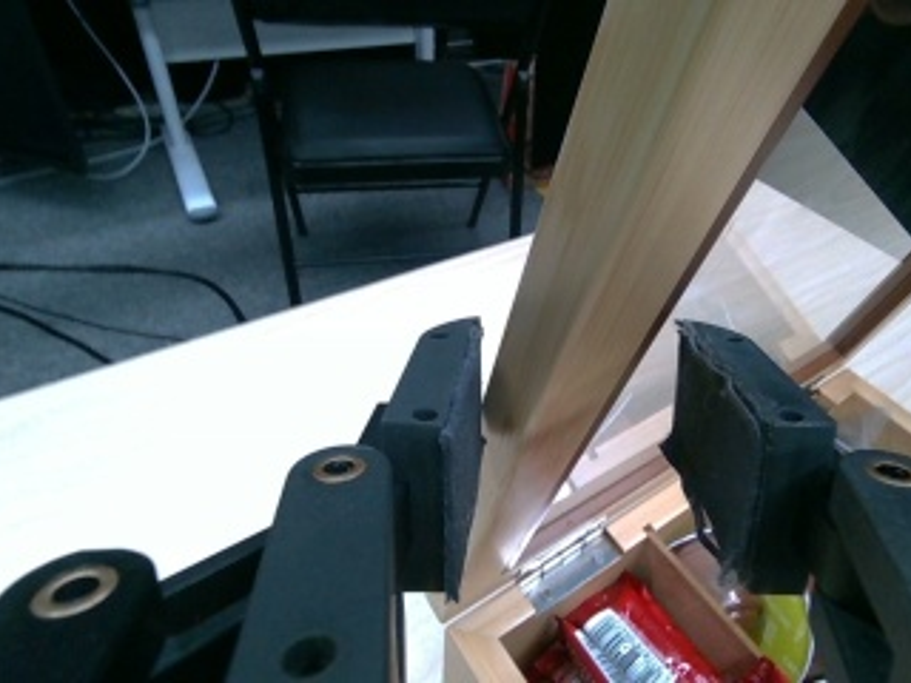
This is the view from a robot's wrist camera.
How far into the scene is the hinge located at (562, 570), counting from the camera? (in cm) about 21.1 cm
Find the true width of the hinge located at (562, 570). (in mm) about 16 mm
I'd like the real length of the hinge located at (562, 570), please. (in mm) about 36 mm
